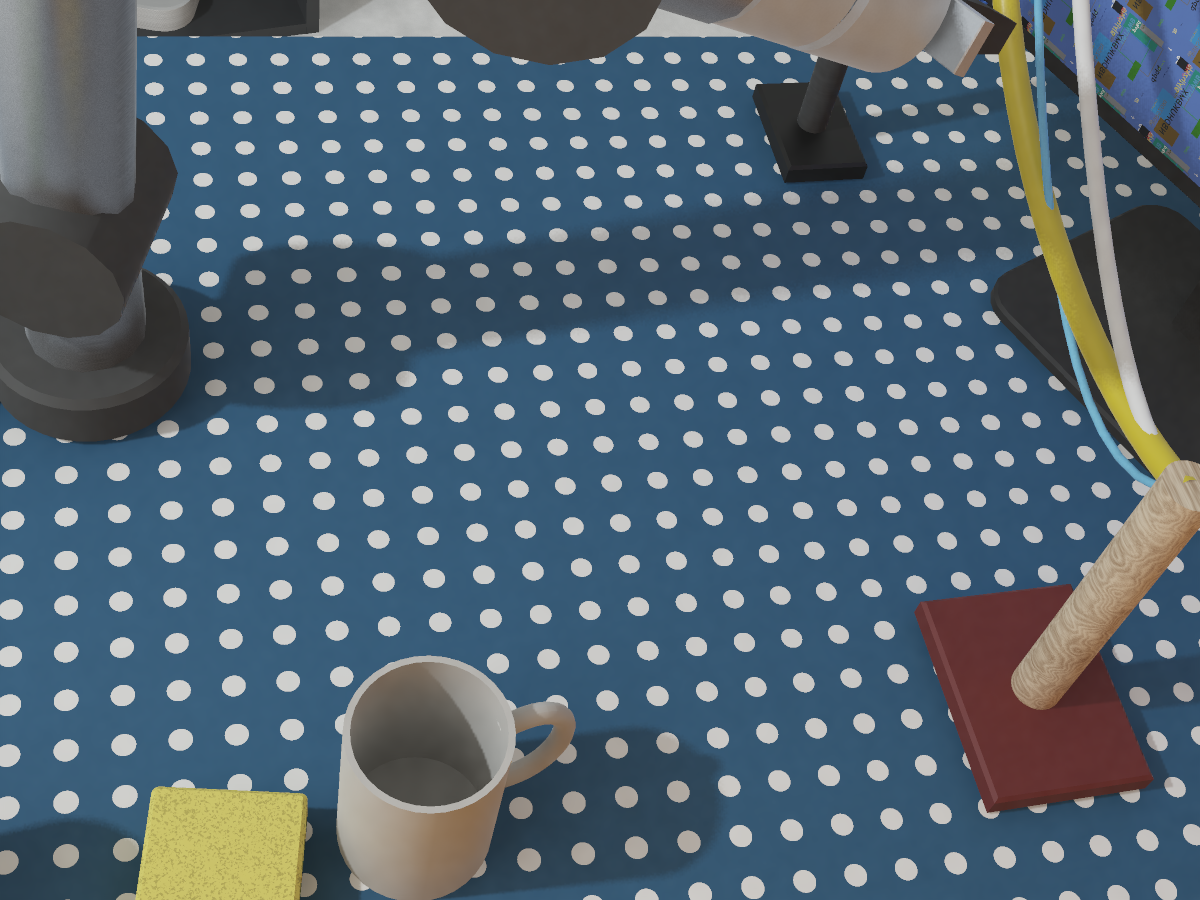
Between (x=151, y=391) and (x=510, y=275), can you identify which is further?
(x=510, y=275)

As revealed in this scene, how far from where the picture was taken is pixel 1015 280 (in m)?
1.033

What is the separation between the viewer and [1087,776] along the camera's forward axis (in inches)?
32.84

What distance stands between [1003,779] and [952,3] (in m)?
0.404

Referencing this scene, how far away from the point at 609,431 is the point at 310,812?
273 mm

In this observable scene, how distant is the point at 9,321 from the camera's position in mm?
869

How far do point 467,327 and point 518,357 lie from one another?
0.035 m

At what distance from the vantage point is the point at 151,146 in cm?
81.1

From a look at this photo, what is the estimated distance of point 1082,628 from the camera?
0.790 metres

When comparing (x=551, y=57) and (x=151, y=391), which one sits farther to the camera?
(x=151, y=391)

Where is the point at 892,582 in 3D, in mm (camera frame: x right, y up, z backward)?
(157, -71, -902)

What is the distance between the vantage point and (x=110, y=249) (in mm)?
773

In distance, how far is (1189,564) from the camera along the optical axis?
939 millimetres

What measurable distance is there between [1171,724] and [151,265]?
1.994 feet

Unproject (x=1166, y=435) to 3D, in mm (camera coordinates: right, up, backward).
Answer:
(329, 8, -979)

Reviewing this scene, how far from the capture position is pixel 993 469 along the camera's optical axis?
95.7cm

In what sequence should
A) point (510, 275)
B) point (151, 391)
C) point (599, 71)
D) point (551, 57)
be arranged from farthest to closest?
point (599, 71) → point (510, 275) → point (151, 391) → point (551, 57)

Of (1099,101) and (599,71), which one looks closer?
(1099,101)

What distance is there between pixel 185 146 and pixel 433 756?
0.423m

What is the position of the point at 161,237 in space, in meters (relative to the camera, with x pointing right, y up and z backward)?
(-0.251, 0.121, -0.962)

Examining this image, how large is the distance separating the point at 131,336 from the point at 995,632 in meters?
0.470

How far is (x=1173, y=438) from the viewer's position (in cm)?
97.8

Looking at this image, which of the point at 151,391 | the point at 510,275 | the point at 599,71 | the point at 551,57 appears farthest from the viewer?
the point at 599,71
